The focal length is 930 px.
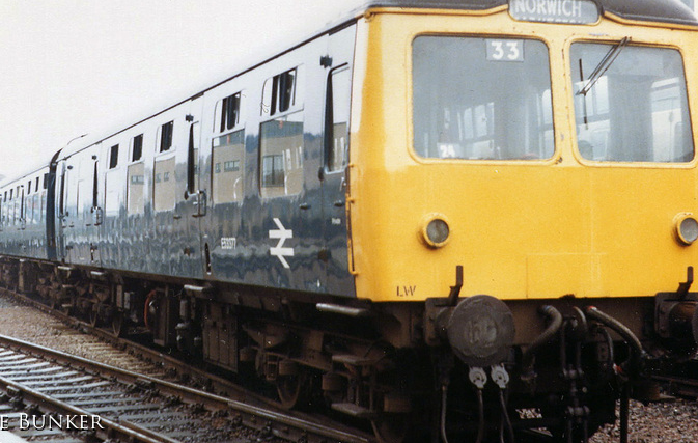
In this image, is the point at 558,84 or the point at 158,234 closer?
the point at 558,84

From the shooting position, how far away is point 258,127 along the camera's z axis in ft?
24.2

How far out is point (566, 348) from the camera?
18.7ft

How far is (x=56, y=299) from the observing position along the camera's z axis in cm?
1914

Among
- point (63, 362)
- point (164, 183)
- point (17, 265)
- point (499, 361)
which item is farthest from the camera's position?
point (17, 265)

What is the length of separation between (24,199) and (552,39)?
17.3 meters

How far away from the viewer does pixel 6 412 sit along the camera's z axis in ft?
29.4

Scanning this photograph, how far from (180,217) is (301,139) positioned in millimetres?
3083

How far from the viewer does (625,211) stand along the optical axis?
5917 mm

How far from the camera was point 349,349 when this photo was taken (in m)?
6.50

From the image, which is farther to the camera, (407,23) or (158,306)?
(158,306)

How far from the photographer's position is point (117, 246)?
1204 centimetres

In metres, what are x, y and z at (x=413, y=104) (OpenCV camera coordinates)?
(0.39, -0.71, 5.61)

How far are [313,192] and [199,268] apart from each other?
2.85 metres

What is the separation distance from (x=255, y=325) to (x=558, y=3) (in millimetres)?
4088

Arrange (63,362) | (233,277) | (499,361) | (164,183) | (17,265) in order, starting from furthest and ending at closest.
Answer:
(17,265), (63,362), (164,183), (233,277), (499,361)

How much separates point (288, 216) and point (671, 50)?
9.34ft

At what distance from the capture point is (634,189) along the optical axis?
5.95 meters

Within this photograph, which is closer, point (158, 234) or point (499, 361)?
point (499, 361)

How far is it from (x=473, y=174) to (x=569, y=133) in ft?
2.35

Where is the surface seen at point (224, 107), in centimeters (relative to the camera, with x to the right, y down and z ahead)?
(-112, -102, 827)

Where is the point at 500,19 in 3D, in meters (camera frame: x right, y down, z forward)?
(0.94, -1.26, 5.77)

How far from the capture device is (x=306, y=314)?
715 centimetres
